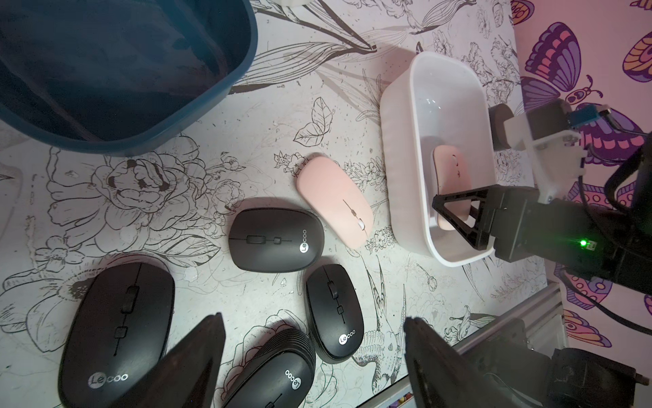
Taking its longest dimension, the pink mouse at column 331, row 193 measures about 11.0cm.
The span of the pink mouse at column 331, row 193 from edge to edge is 5.5cm.
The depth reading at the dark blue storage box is 18.7cm.
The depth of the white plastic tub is 36.0cm.
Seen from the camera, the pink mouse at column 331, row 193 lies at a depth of 25.0cm.
